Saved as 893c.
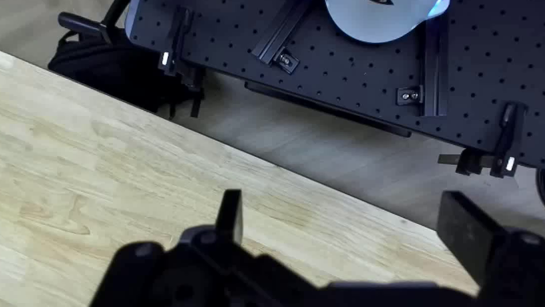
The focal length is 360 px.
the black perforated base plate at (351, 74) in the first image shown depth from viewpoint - 54.5 cm
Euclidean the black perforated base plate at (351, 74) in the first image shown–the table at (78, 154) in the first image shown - 50.4 cm
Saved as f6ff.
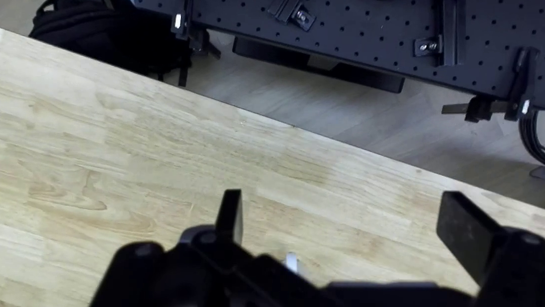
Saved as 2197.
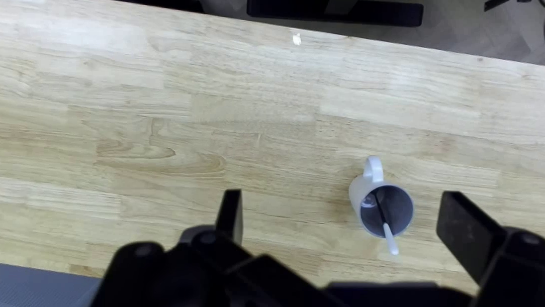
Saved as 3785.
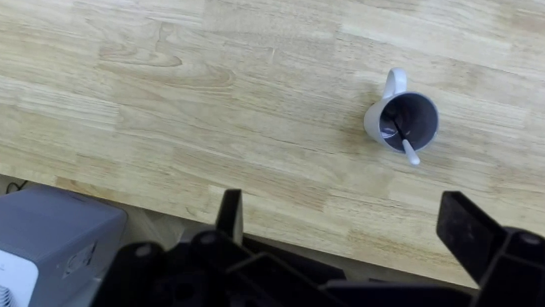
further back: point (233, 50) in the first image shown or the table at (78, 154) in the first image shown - the table at (78, 154) in the first image shown
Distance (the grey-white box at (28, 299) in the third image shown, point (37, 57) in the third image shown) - 72.8 cm
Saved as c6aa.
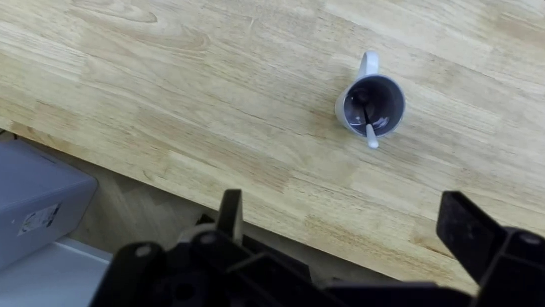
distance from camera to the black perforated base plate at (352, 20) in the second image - 54.3 cm
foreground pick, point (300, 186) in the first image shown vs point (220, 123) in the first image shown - point (300, 186) in the first image shown
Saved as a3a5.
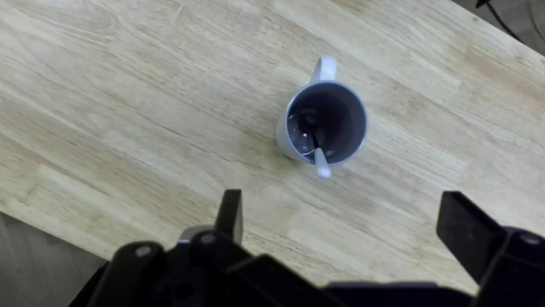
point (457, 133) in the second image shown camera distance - 132.2 cm
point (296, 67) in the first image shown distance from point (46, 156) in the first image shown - 49.2 cm
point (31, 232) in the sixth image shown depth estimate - 108.0 cm
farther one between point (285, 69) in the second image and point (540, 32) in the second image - point (285, 69) in the second image
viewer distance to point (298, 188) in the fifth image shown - 63.0 cm
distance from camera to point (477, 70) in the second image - 54.5 cm
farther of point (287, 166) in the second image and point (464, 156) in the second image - point (464, 156) in the second image
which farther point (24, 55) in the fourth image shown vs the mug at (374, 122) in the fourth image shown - point (24, 55) in the fourth image shown
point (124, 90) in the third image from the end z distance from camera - 63.6 cm
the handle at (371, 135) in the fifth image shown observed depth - 46.9 cm
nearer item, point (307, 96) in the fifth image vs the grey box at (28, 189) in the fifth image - point (307, 96) in the fifth image
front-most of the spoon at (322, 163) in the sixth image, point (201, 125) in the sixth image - the spoon at (322, 163) in the sixth image
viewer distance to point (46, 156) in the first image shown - 67.9 cm
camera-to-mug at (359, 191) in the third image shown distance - 57.7 cm
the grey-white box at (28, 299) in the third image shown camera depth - 101.1 cm
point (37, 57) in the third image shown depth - 65.1 cm
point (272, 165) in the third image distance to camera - 66.8 cm
